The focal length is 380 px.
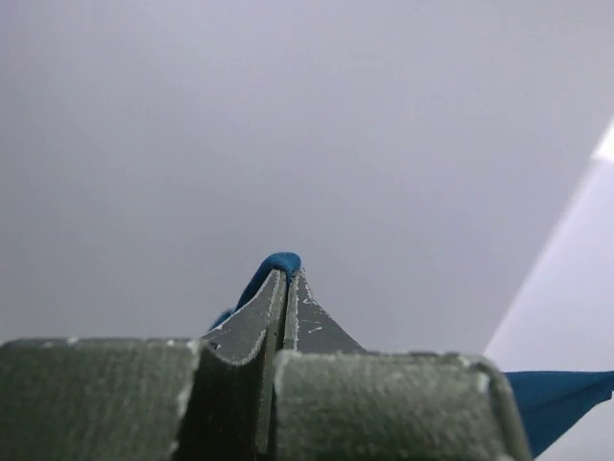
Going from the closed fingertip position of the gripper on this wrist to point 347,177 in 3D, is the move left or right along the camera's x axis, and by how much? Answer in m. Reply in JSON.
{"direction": "right", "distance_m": 0.083}

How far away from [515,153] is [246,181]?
0.573m

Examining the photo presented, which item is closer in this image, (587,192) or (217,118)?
(217,118)

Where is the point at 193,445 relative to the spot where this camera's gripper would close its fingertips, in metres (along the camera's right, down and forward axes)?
(-0.006, 0.004, -0.111)

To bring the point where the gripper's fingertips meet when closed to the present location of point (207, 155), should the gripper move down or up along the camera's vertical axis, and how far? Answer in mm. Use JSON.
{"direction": "up", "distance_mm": 142}

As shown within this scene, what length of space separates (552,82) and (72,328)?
3.348 ft

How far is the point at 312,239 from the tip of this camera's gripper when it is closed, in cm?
55.9

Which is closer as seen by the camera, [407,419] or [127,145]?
[407,419]

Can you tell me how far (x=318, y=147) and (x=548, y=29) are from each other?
50.6 centimetres

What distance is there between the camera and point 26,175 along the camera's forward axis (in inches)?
20.75

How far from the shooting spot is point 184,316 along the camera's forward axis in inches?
27.13

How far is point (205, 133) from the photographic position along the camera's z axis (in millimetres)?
588

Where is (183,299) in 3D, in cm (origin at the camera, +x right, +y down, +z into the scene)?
(-22.0, 11.9, 67.5)

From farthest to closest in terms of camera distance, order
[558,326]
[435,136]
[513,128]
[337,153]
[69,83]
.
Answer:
[558,326] > [513,128] > [435,136] > [337,153] > [69,83]

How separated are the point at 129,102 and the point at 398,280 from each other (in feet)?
2.000

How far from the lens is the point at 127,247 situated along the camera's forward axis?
0.609 m

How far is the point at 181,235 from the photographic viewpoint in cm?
63.0

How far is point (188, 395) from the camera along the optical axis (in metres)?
0.035

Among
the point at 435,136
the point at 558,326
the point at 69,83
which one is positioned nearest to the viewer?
the point at 69,83

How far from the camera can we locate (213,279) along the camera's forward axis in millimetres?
679

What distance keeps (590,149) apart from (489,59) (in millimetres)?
378

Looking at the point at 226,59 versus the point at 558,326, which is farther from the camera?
the point at 558,326

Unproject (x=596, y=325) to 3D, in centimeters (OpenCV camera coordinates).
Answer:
(63.1, 20.0, 80.6)

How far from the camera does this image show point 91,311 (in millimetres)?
631

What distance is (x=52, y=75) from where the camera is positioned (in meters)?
0.500

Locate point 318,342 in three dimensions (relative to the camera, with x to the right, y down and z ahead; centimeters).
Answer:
(0.3, 2.3, 7.8)

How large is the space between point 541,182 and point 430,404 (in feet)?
3.200
